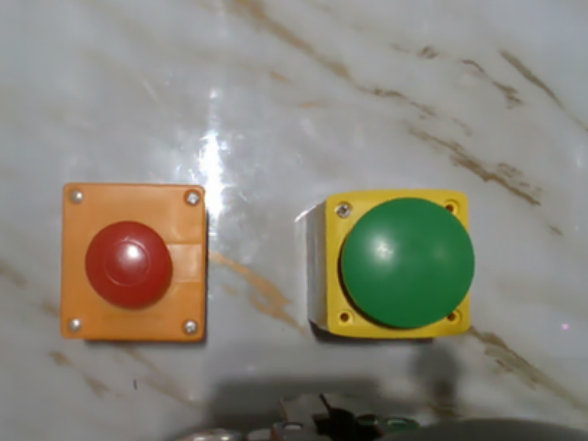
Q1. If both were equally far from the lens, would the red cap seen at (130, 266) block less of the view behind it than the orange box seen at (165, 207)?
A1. yes

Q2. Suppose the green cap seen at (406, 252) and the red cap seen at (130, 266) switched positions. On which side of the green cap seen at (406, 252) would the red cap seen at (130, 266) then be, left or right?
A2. right

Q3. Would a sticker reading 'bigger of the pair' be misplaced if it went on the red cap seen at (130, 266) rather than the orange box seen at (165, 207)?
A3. yes

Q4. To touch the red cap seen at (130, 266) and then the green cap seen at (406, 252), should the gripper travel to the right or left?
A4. right

